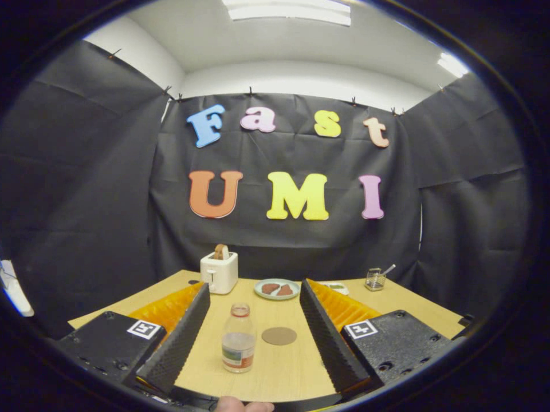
What's the distance to the white toaster seen at (220, 273) from the camera position? Report lengths in m. Answer in JSON. -> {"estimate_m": 0.633}
I'd like the distance from the camera to the pale plate seen at (277, 289). Report lengths in m. Answer in JSON. -> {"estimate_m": 0.656}
I want to know how far the spot at pixel (276, 283) is from the camera. Report lengths in m. Answer in JSON. -> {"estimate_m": 0.738}
how much behind the round brown coaster seen at (279, 335) is the spot at pixel (345, 177)
Report lengths in m. Answer in JSON. -> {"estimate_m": 0.732}
Can you estimate how far the white toaster seen at (220, 273) is from the round brown coaster seen at (279, 335)? Report lengths in m. Answer in JSON. -> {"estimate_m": 0.356}
Would the spot at pixel (133, 170) be more than 0.6 meters from the camera in this shot? Answer in JSON. -> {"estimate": true}
What distance separates the spot at pixel (378, 230) from the spot at pixel (276, 283)? Report lengths in m. Answer in JSON. -> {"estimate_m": 0.736}
How far does the camera sit from the spot at pixel (151, 171)? Report lengths in m. Answer in JSON. -> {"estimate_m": 0.987}
